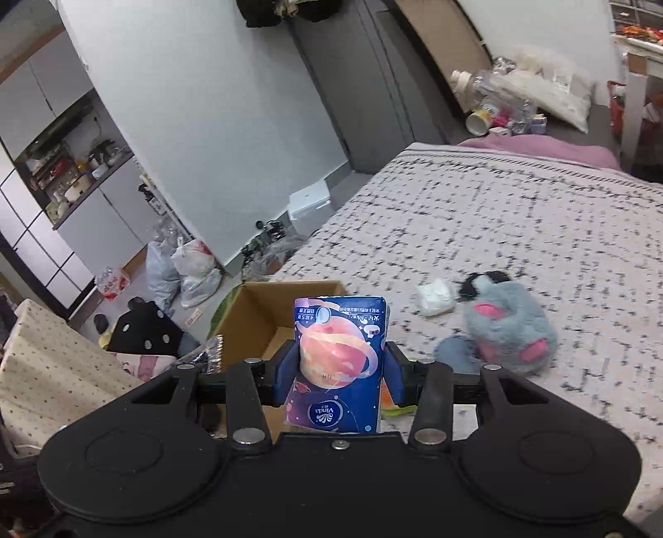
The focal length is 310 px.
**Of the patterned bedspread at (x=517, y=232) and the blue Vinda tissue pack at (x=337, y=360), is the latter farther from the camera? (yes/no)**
No.

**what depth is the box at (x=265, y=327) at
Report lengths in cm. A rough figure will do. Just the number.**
42

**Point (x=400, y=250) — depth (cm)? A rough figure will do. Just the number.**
45

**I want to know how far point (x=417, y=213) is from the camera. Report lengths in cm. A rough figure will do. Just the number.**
49

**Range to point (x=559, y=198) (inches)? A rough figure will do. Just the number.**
15

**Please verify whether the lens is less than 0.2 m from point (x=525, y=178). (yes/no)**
No.

